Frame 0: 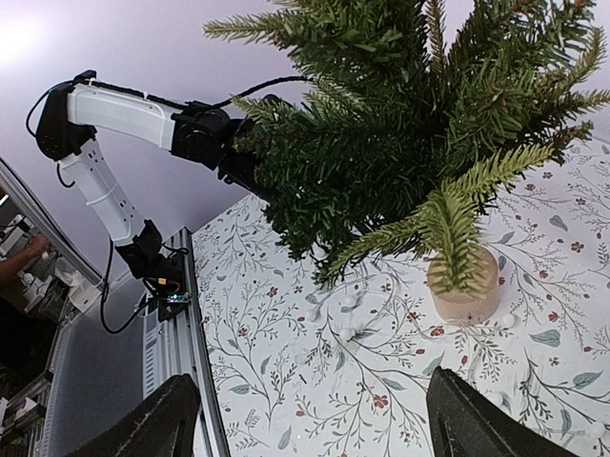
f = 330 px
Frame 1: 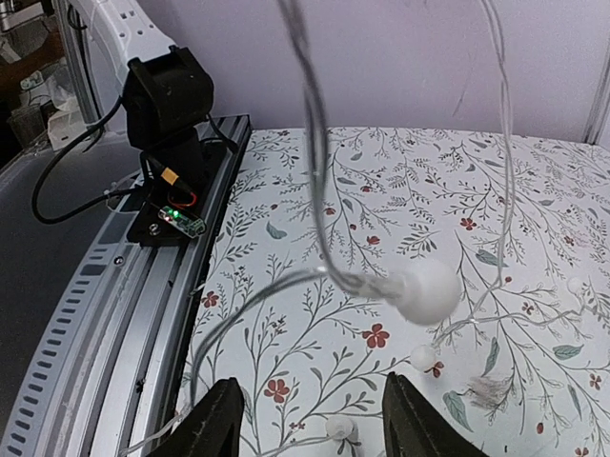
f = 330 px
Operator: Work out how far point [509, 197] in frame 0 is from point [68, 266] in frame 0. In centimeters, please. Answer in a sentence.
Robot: Point [509, 197] in frame 0 and point [68, 266] in frame 0 are 102 cm apart.
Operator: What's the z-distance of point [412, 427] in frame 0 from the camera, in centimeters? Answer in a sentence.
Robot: The distance between the lens and point [412, 427] in frame 0 is 26 cm.
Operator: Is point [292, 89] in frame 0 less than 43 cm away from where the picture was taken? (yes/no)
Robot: no
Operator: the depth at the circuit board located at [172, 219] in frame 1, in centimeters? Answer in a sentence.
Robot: Along the camera's viewing axis, the circuit board located at [172, 219] in frame 1 is 29 cm out.
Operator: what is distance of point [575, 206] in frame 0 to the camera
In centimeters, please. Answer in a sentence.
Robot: The photo places point [575, 206] in frame 0 at a depth of 33 cm.
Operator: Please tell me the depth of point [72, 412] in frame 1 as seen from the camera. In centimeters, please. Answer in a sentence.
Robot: The depth of point [72, 412] in frame 1 is 16 cm.
